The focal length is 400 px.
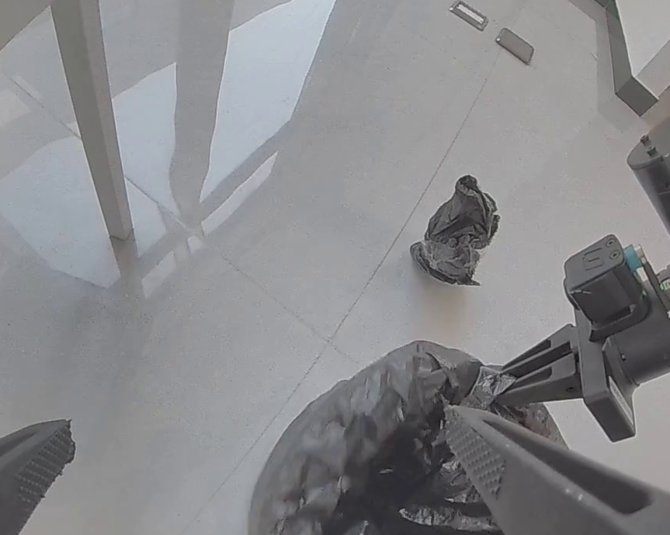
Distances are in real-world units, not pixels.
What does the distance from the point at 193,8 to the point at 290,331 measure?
69.0 centimetres

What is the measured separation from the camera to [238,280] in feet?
1.665

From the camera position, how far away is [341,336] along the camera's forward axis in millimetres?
529

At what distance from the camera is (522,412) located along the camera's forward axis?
0.322 m

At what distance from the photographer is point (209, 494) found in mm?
399

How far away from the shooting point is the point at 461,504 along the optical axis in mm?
295

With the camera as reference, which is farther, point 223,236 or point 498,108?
point 498,108

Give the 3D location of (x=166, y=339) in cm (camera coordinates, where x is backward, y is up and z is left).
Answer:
(-44.5, -8.9, 19.5)

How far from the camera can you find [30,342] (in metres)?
0.378

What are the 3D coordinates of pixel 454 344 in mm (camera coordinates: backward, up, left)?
(-588, -112, -174)

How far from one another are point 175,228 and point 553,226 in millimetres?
707

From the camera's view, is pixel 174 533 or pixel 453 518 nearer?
pixel 453 518

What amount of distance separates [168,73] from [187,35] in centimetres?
12.3

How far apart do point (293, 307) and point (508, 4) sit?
143.7 cm

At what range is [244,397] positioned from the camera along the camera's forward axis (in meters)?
0.455

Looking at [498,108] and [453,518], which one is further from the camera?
[498,108]

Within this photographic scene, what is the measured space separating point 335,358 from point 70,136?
0.499 metres

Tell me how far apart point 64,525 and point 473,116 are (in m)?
0.984

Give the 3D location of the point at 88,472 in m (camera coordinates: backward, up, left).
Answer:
(-0.357, -0.230, 0.251)

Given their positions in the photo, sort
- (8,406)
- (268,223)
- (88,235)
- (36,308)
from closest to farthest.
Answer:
(8,406), (36,308), (88,235), (268,223)

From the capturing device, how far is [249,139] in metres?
0.605

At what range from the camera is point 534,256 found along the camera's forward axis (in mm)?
725

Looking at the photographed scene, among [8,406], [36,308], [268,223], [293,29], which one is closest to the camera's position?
[8,406]
